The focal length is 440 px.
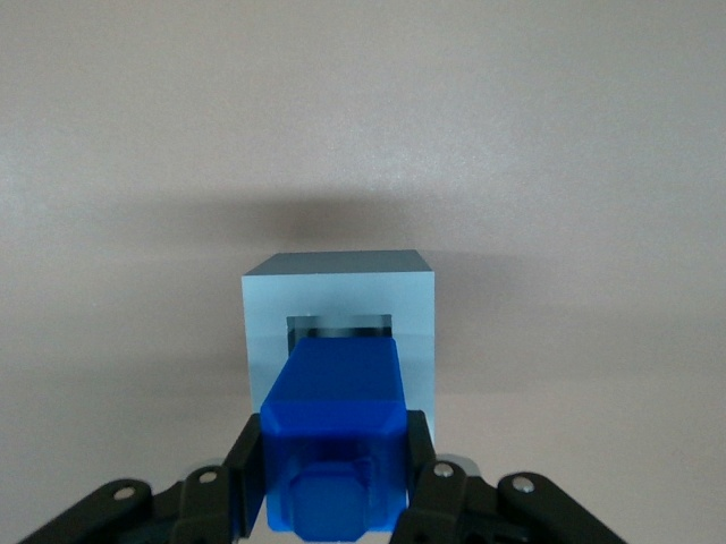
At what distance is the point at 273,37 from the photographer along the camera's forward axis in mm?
260

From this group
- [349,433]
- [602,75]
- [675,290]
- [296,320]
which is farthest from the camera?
[675,290]

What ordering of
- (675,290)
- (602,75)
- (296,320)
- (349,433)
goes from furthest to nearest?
1. (675,290)
2. (602,75)
3. (296,320)
4. (349,433)

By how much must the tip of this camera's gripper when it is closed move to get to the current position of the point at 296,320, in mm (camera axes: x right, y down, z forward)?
(-25, -30, 59)

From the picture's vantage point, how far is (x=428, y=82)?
0.265 m

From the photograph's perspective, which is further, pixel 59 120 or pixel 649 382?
pixel 649 382

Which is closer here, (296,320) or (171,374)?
(296,320)

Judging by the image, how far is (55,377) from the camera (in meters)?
0.296

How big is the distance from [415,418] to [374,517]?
0.033 m

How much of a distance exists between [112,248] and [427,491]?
264 millimetres

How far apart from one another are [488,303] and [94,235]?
0.852 feet

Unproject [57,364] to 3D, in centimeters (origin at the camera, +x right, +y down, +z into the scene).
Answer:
(-21.2, 6.3, 29.5)

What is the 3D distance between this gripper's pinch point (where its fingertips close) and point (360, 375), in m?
0.018

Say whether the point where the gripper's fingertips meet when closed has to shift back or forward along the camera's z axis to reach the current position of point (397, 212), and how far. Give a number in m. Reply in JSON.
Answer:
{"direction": "forward", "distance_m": 0.123}

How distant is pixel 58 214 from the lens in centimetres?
27.8

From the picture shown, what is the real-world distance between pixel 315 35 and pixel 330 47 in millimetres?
11

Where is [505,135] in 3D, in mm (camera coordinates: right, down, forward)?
(85, -85, 270)

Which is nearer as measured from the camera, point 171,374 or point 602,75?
point 602,75

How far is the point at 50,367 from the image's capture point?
29.5cm

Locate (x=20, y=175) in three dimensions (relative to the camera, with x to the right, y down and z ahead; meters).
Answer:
(-0.220, -0.062, 0.274)

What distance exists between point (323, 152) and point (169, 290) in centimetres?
13.5

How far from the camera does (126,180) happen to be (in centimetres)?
27.4

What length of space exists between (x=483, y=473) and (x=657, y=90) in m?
0.275

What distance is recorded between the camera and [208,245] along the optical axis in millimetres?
281

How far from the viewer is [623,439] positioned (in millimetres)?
303

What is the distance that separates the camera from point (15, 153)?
10.69 inches

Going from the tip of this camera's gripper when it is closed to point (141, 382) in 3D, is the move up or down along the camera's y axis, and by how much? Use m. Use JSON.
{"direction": "down", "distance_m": 0.022}
